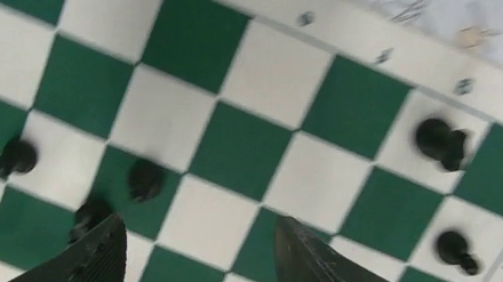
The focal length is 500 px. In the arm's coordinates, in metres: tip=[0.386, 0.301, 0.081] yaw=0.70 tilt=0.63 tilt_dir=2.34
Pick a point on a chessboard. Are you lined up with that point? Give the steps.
Chessboard: at (76, 59)
Where the gripper would land if it went straight down: (211, 164)
Gap right in the picture ≈ -0.057 m
Gap up in the picture ≈ 0.045 m
Picture right, in the arm's axes = (cos(yaw), sin(yaw)) = (cos(0.70), sin(0.70)) = (0.765, 0.644)
Picture up, in the arm's axes = (-sin(yaw), cos(yaw)) = (-0.644, 0.765)
Move = gap right · picture right + gap up · picture up = -0.057 · (0.765, 0.644) + 0.045 · (-0.644, 0.765) = (-0.073, -0.002) m
New position = tip + move = (0.386, 0.301) + (-0.073, -0.002) = (0.313, 0.299) m
Length of the move = √((-0.073)² + (-0.002)²) = 0.073 m
Lined up (within 0.02 m)? 0.073 ≥ 0.02, so no
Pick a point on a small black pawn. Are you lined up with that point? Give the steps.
Small black pawn: at (18, 156)
Where the gripper would land if it went straight down: (211, 164)
Gap right in the picture ≈ -0.083 m
Gap up in the picture ≈ 0.006 m
Picture right, in the arm's axes = (cos(yaw), sin(yaw)) = (cos(0.70), sin(0.70)) = (0.765, 0.644)
Picture up, in the arm's axes = (-sin(yaw), cos(yaw)) = (-0.644, 0.765)
Move = gap right · picture right + gap up · picture up = -0.083 · (0.765, 0.644) + 0.006 · (-0.644, 0.765) = (-0.067, -0.049) m
New position = tip + move = (0.386, 0.301) + (-0.067, -0.049) = (0.319, 0.252) m
Length of the move = √((-0.067)² + (-0.049)²) = 0.083 m
Lined up (within 0.02 m)? 0.083 ≥ 0.02, so no
